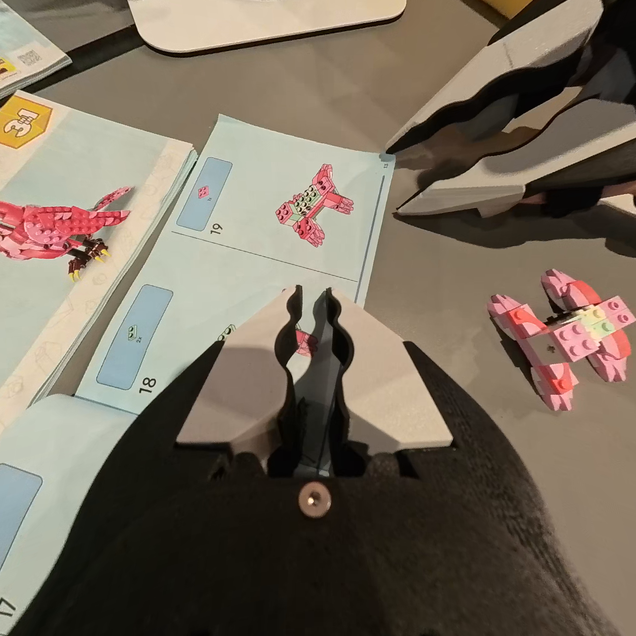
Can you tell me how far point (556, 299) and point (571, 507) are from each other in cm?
11.1

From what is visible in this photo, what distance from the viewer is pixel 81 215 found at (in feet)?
0.508

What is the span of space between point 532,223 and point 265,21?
257 mm

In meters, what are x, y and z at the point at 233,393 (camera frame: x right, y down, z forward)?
(-0.024, 0.021, 0.076)

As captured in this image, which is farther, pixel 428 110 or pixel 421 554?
pixel 428 110

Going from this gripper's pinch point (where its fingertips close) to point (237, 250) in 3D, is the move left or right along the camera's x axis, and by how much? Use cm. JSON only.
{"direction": "left", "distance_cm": 4.8}

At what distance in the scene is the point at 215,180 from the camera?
0.560ft

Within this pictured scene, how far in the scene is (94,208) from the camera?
0.514 ft

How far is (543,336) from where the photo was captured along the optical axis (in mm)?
135

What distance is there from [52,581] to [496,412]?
0.172m

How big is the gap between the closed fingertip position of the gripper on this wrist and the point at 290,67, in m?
0.187

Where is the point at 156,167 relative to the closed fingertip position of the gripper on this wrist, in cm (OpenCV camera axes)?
(-10.1, -7.9, 1.4)

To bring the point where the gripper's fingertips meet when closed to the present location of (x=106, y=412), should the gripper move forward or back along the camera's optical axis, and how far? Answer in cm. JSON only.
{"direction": "back", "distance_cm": 3.5}

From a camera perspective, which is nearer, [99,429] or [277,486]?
[277,486]

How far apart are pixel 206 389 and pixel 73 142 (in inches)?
7.90

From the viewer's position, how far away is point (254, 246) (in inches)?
6.29

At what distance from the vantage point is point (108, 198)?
0.522 ft

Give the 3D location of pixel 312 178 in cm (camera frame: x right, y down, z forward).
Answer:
(-0.4, -9.3, 17.8)

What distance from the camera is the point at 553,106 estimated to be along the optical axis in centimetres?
21.8

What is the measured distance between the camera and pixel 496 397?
147 mm

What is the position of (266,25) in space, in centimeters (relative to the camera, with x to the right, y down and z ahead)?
(-4.1, -23.2, 21.2)

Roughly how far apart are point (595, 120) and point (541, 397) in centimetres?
13.4

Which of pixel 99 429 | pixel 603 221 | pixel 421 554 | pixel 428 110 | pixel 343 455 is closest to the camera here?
pixel 421 554

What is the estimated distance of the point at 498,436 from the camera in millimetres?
65

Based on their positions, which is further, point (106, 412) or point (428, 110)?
point (428, 110)

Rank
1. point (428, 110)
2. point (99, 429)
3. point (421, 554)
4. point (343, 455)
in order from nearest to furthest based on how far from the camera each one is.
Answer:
point (421, 554)
point (99, 429)
point (343, 455)
point (428, 110)
